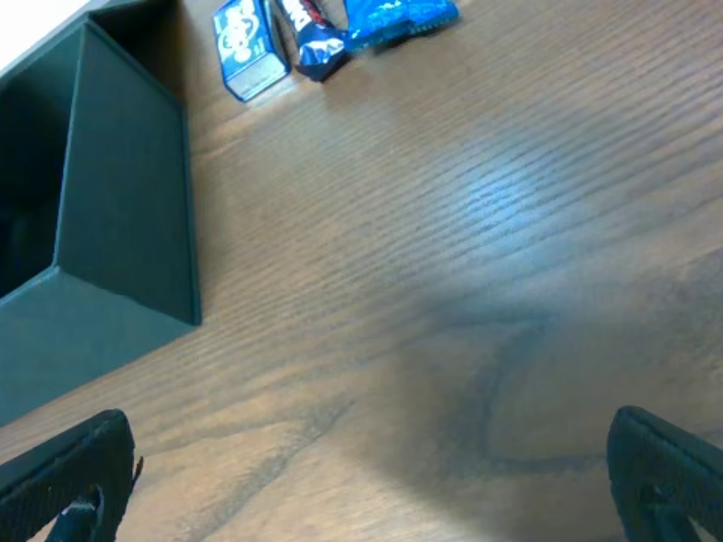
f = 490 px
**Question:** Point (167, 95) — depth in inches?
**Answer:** Approximately 13.0 inches.

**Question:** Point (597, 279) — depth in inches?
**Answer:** Approximately 6.9 inches.

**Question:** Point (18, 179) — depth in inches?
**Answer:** Approximately 13.8 inches.

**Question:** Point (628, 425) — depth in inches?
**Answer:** Approximately 3.4 inches.

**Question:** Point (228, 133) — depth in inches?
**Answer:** Approximately 12.1 inches.

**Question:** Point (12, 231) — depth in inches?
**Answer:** Approximately 14.4 inches.

